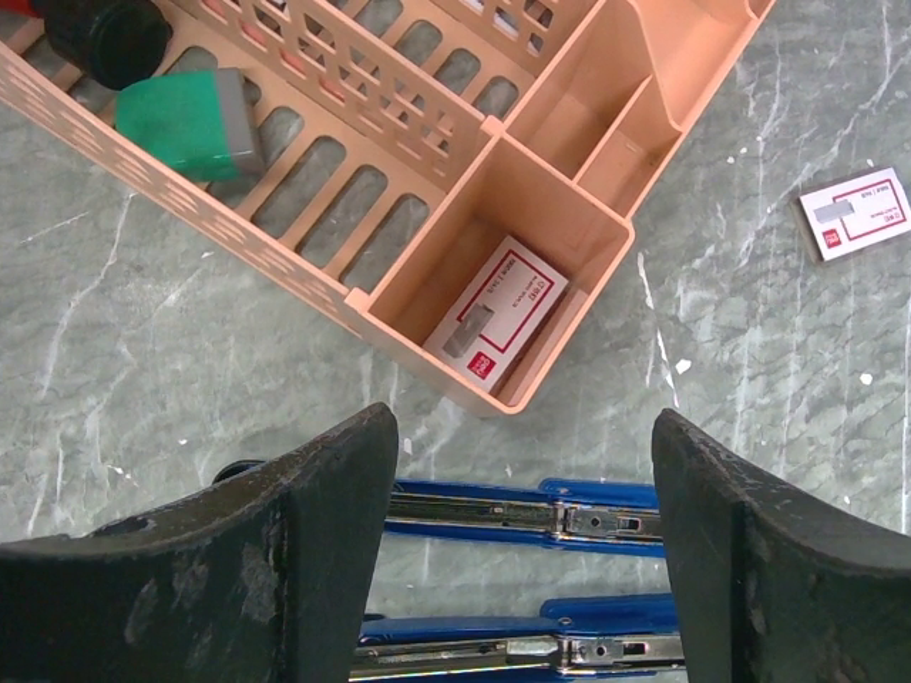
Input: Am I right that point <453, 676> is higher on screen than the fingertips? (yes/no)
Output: No.
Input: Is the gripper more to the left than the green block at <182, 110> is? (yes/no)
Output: no
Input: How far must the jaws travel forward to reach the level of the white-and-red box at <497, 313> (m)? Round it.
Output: 0.11m.
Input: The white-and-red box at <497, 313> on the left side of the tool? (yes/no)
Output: yes
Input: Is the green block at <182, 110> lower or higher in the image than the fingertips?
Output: In the image, the green block at <182, 110> appears higher than the fingertips.
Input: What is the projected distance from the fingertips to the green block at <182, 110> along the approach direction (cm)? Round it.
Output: 16cm ahead.
